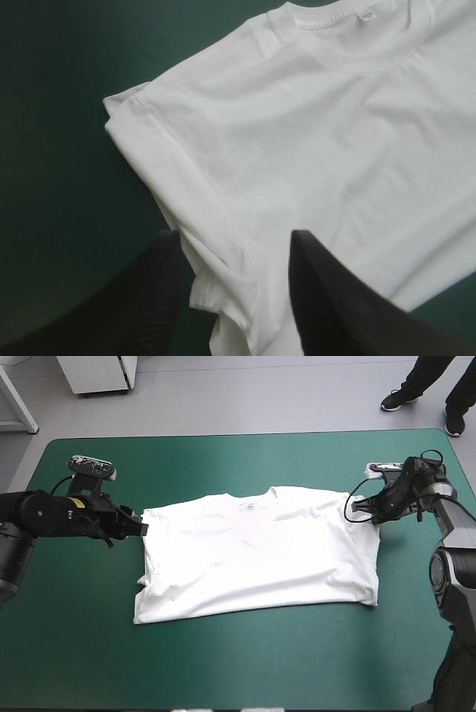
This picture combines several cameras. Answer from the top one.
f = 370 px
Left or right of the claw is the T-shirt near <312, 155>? right
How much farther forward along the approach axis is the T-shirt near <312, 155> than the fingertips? 0.219 meters
